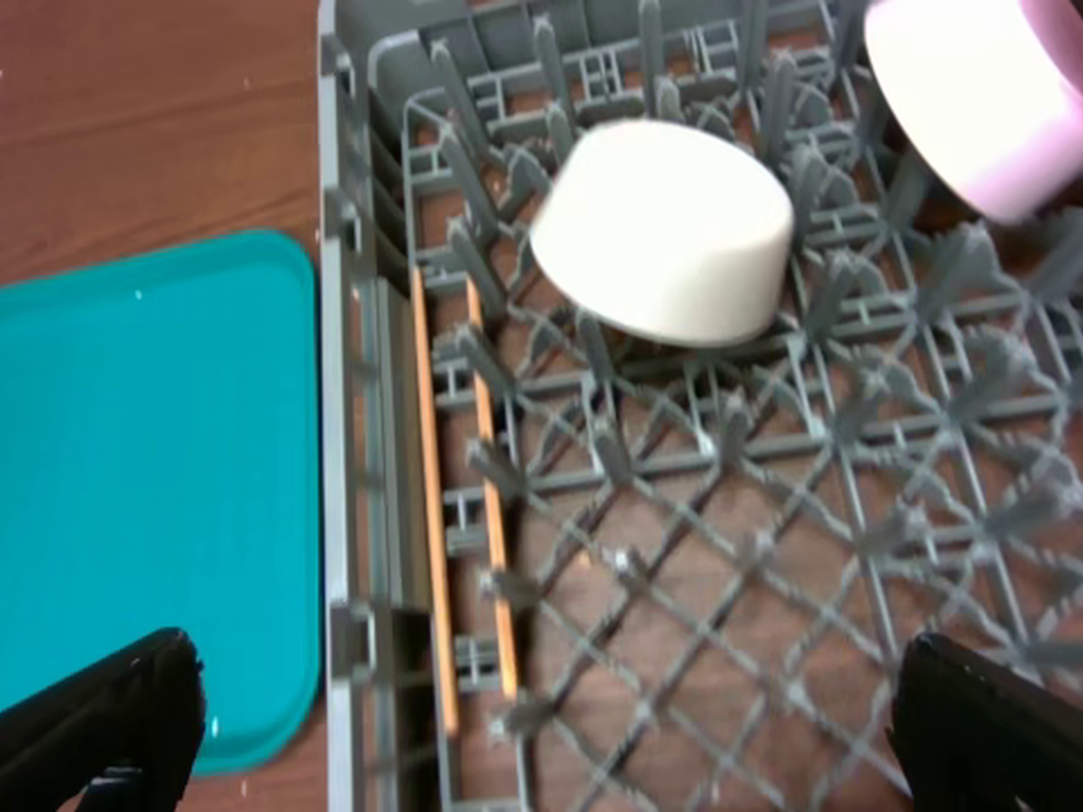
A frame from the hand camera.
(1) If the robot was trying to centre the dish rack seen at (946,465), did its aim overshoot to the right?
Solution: no
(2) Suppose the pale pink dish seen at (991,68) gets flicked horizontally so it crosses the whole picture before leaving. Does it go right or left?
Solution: left
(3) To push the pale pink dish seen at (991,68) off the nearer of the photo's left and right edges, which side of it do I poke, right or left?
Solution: left
